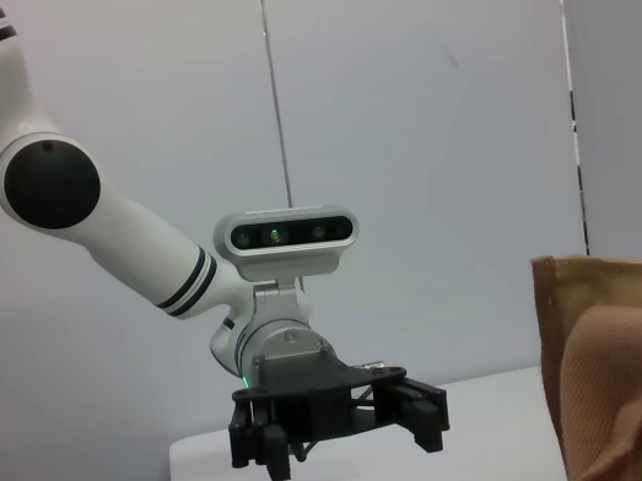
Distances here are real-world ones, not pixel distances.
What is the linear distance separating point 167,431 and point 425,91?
0.541m

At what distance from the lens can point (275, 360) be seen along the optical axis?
0.514 meters

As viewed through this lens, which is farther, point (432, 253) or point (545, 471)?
point (432, 253)

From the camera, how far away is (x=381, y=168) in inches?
38.07

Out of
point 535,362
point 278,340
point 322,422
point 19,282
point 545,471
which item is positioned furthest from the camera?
point 535,362

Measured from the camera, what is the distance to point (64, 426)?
89.5cm

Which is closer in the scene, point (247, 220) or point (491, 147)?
point (247, 220)

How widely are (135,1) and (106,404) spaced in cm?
47.9

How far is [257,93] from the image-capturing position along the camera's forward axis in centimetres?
92.7

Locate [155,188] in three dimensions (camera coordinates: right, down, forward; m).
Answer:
(-0.201, -0.063, 0.910)

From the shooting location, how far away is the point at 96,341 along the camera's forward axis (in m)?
0.894

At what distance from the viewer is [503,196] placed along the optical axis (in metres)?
1.006

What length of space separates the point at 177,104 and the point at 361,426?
0.565 meters

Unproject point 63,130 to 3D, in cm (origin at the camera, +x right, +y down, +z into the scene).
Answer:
(-30.1, -12.8, 88.5)

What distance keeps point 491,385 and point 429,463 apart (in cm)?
25.2

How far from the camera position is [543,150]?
1.011 metres

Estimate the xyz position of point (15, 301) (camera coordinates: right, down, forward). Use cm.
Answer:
(-35.2, 7.0, 87.2)

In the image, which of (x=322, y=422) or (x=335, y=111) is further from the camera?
(x=335, y=111)

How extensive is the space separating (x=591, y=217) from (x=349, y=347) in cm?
37.8

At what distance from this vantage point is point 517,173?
3.302 ft

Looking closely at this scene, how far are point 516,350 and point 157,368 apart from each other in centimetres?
48.5

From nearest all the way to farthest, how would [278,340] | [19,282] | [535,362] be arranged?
1. [278,340]
2. [19,282]
3. [535,362]

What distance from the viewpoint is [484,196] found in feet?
3.280
